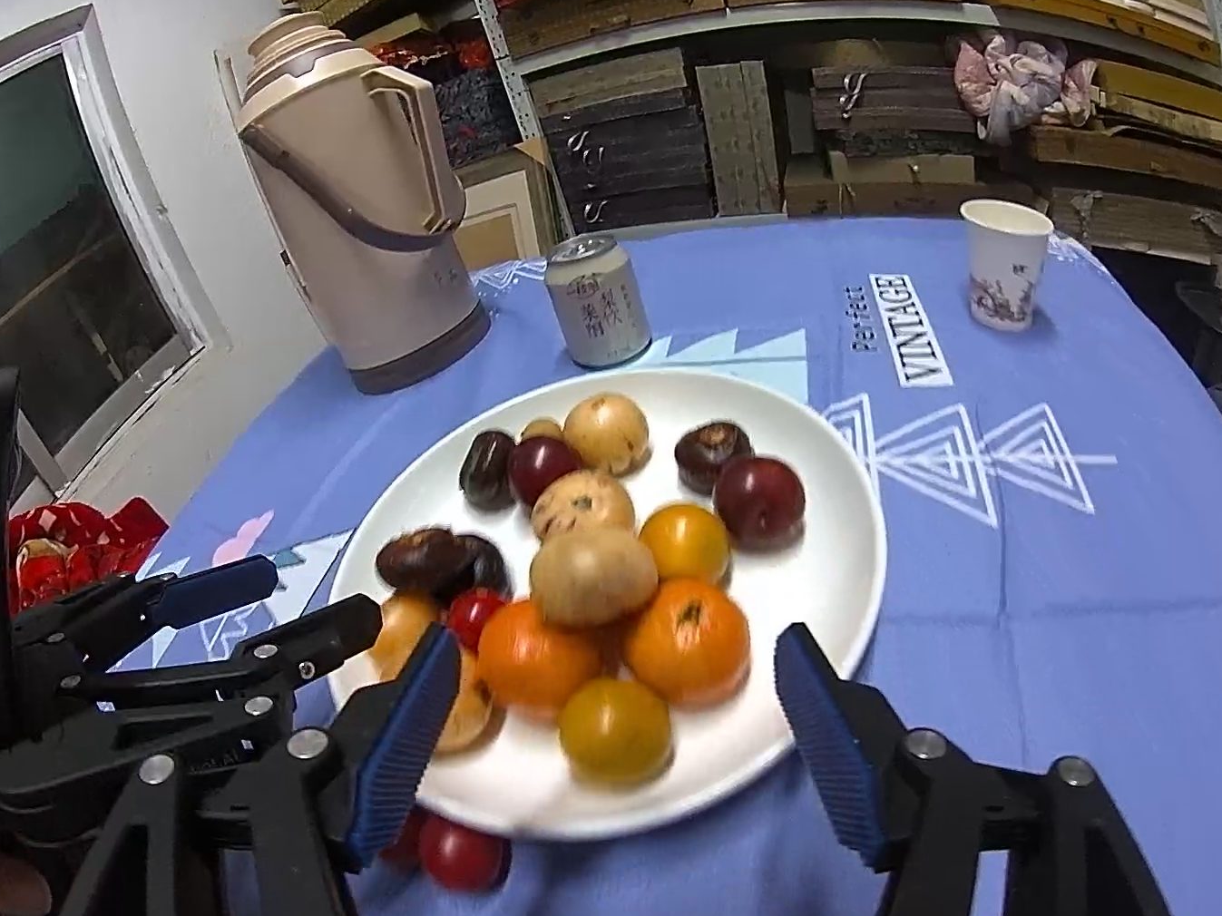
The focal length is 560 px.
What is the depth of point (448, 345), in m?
0.49
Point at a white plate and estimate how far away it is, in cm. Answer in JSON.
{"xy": [515, 785], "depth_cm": 18.7}
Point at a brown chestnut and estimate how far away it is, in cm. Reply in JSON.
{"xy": [702, 450], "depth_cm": 27.0}
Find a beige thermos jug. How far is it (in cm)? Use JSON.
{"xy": [339, 135], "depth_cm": 34.9}
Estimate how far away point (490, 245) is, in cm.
133.4
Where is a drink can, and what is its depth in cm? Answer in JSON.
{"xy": [591, 282], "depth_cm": 36.6}
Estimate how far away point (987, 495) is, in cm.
23.5
